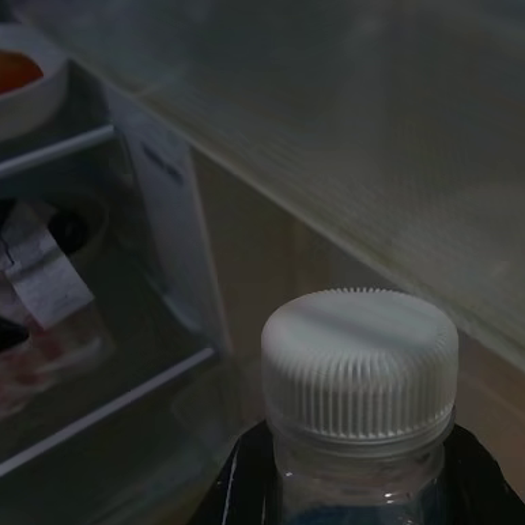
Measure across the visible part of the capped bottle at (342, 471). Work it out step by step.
Physical size ≈ 2.3 cm
Edge pixels: (279, 471), (441, 471)
Size in the image = 441 - 279 = 162 px
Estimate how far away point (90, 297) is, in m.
0.500
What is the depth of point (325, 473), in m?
0.075
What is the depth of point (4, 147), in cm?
45.1
